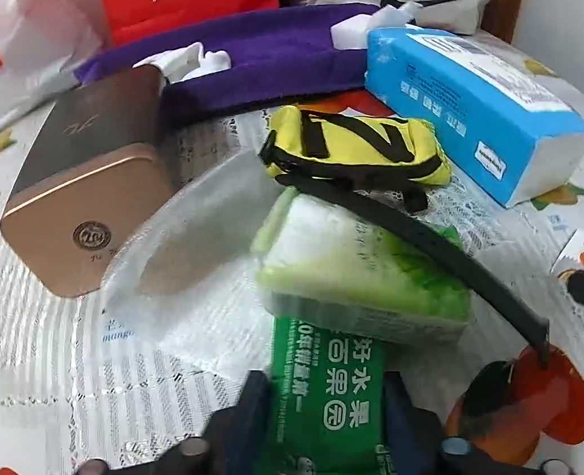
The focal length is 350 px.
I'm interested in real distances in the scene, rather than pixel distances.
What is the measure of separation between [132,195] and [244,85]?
13.9cm

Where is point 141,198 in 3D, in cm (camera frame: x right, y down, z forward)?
(-6.1, -1.7, 13.1)

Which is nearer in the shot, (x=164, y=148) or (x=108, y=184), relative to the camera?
(x=108, y=184)

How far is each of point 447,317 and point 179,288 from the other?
0.105 m

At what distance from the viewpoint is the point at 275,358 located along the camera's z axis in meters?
0.112

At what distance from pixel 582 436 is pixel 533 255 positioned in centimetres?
9.9

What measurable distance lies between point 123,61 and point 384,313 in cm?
38.8

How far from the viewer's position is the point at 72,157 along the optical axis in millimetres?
122

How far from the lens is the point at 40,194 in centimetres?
11.1

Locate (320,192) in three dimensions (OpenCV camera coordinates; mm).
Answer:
(11, -18, 137)

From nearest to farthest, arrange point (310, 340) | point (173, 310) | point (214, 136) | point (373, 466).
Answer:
point (373, 466), point (310, 340), point (173, 310), point (214, 136)

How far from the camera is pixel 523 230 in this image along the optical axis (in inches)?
6.48

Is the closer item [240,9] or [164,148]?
[164,148]

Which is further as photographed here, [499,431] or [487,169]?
[487,169]

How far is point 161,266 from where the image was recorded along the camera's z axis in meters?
0.128

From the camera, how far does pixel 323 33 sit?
36.8cm

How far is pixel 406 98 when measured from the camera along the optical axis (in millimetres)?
222

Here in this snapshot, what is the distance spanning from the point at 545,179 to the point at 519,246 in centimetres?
5.7

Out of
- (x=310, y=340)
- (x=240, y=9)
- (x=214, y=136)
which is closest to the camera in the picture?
(x=310, y=340)

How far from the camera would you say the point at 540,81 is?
1.134 ft

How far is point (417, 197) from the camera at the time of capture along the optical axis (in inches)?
6.60

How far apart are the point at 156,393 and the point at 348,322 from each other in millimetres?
80

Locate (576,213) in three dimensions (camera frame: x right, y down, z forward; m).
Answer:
(0.189, -0.025, 0.176)
